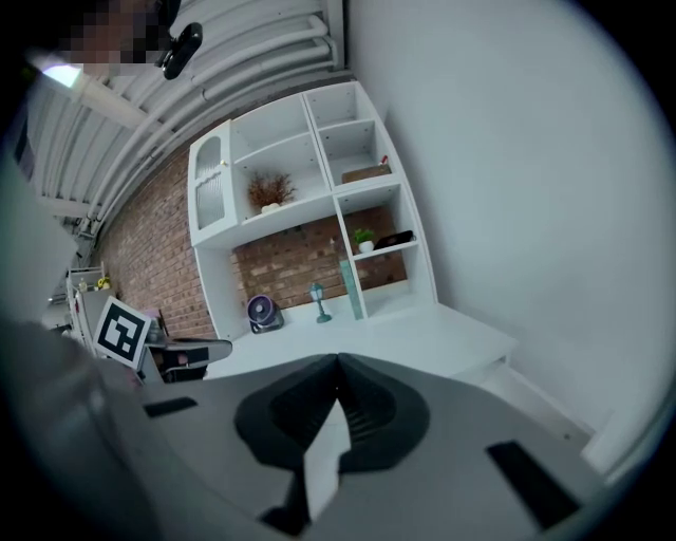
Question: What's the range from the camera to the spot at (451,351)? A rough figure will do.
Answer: approximately 0.28 m

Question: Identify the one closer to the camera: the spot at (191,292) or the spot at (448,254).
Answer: the spot at (448,254)

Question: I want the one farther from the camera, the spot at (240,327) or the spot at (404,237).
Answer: the spot at (240,327)

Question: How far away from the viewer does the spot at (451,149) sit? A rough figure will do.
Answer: approximately 0.43 m

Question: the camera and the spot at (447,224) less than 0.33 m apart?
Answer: no

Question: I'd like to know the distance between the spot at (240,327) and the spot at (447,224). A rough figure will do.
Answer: approximately 1.18 m

